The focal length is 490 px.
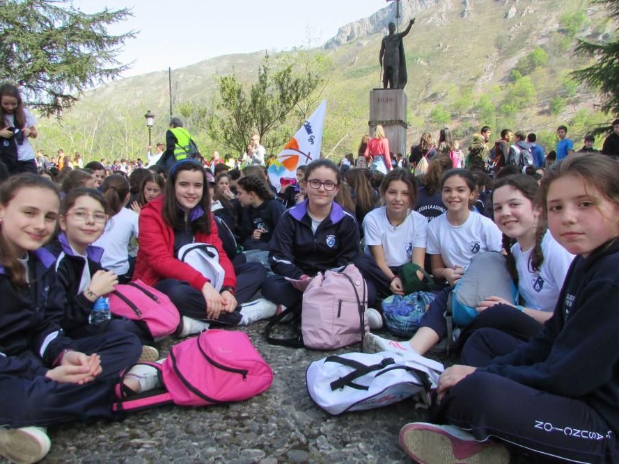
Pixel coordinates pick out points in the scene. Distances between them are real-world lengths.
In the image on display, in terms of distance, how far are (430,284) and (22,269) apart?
2570mm

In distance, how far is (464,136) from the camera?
78663mm

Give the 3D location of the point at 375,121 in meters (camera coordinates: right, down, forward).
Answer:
(1.91, -3.19, 14.17)

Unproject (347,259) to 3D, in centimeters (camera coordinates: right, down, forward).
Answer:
(29, 21, 376)

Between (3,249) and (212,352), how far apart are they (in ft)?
3.32

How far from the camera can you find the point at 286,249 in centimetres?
374

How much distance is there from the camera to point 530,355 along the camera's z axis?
6.36 feet

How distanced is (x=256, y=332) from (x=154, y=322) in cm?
76

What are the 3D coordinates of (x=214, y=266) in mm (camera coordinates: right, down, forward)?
(-679, 248, 3500)

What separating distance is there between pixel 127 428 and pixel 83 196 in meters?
1.42

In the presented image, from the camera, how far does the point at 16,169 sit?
568cm

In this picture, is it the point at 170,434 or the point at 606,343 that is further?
the point at 170,434

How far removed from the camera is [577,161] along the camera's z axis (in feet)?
5.54

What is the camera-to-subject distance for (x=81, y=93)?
60.3 ft

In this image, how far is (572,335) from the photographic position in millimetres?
1618

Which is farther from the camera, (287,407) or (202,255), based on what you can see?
(202,255)

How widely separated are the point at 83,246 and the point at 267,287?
139cm

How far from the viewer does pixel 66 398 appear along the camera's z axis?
202cm

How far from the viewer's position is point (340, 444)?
209 centimetres

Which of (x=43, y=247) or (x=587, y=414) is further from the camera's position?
(x=43, y=247)

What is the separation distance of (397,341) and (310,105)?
19.9m

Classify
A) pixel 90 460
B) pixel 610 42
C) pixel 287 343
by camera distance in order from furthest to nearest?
1. pixel 610 42
2. pixel 287 343
3. pixel 90 460

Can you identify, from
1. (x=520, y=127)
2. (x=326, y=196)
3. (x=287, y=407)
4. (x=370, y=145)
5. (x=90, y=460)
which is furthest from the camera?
(x=520, y=127)
